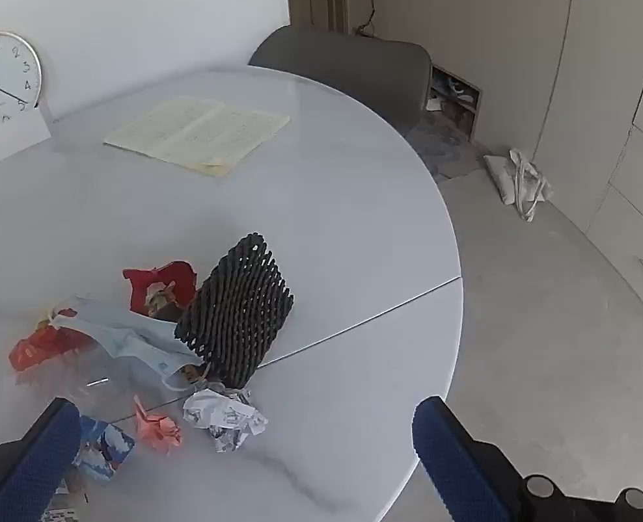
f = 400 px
Would the spot at [328, 364] be more than 80 centimetres from the camera in this shot? Return a boolean.

false

How far is the spot at [153, 306] located from the spot at [243, 39], in cm?

81.3 centimetres

How far away does the spot at [117, 478] sit from the point where this was shot, in cm?

28.9 centimetres

